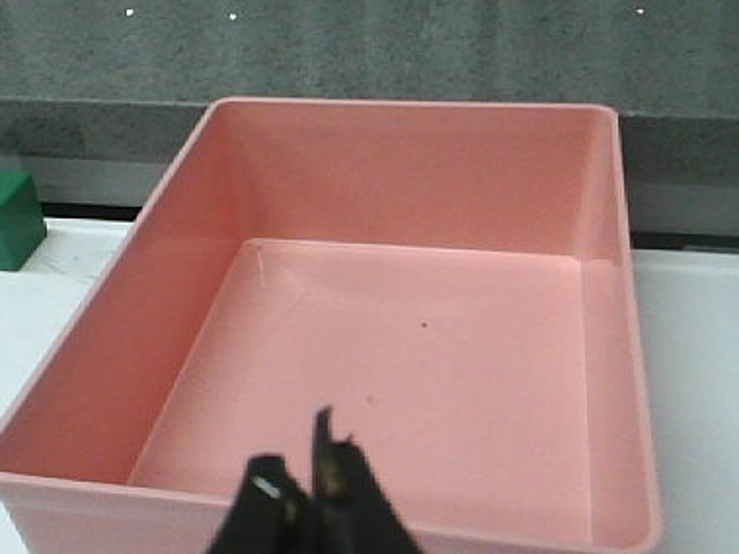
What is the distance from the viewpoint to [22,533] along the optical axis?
0.358 m

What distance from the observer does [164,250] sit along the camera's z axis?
19.60 inches

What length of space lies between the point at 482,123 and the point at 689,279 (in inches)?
6.12

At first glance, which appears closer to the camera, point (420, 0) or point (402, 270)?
point (402, 270)

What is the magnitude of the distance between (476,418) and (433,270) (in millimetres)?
131

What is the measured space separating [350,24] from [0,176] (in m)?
0.271

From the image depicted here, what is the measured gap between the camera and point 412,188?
59.5 cm

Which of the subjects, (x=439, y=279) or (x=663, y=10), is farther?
(x=663, y=10)

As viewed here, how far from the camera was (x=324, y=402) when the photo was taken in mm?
504

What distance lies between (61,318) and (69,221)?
112 mm

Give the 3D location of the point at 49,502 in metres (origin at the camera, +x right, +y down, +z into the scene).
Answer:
(-0.115, 0.081, 0.339)

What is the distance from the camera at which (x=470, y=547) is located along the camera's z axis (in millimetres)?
315

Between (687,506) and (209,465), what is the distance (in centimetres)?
22.3

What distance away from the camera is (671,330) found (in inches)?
21.77

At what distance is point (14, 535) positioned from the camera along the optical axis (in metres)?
0.443

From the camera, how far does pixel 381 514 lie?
0.317 ft

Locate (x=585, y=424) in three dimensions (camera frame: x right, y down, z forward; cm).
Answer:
(10.7, 7.3, 48.9)

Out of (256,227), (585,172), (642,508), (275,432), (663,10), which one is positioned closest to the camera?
(642,508)

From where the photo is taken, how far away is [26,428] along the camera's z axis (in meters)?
0.369

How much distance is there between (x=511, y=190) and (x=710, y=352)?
0.468ft

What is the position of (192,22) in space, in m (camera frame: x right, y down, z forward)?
(-0.135, -0.193, 0.720)

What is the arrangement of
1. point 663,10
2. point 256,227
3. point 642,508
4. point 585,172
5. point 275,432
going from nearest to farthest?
point 642,508
point 275,432
point 585,172
point 256,227
point 663,10
